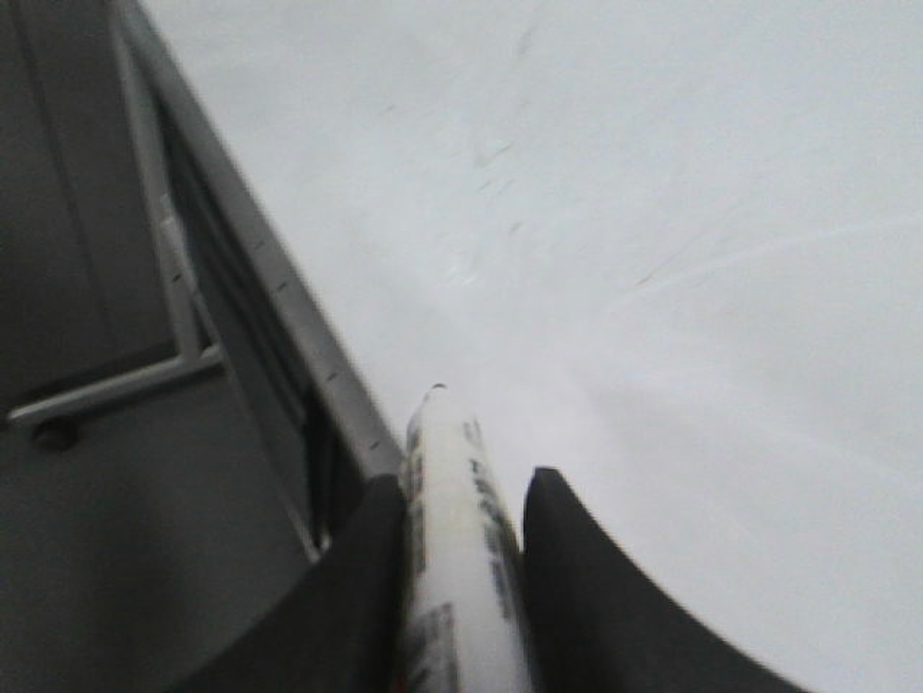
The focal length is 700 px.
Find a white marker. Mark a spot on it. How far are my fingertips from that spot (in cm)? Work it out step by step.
Where the fingertips would meet: pixel (471, 523), depth ≈ 11.7 cm
White marker: pixel (466, 634), depth ≈ 7.8 cm
Forward = object depth - fingertip depth = 7.8 - 11.7 = -3.9 cm
Right of the fingertips ≈ -0.1 cm
Down from the fingertips ≈ 0.2 cm
Straight-line distance = √(forward² + right² + down²) = √((-3.9)² + (-0.1)² + 0.2²) = 3.9 cm
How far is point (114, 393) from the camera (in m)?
1.27
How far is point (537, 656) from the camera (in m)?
0.07
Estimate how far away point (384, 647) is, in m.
0.07
